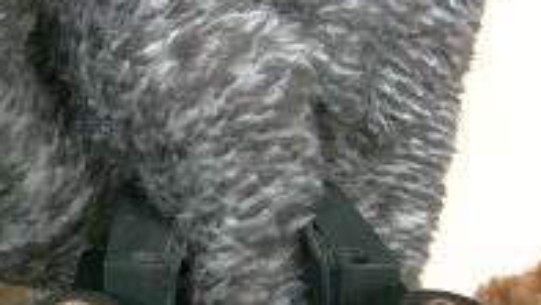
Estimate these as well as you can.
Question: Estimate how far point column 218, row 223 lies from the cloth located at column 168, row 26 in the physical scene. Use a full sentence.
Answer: The estimated distance from point column 218, row 223 to the cloth located at column 168, row 26 is 1.1 in.

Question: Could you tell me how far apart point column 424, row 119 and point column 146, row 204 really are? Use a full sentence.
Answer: The distance from point column 424, row 119 to point column 146, row 204 is 1.8 in.

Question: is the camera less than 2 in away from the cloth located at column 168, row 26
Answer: no

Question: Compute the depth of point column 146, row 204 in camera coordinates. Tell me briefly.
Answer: Point column 146, row 204 sits 3.4 in from the camera.

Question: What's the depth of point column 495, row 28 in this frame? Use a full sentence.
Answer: In this image, the depth of point column 495, row 28 is roughly 12.8 in.

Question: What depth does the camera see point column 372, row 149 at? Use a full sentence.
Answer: Seen from the camera, point column 372, row 149 lies at a depth of 3.8 in.

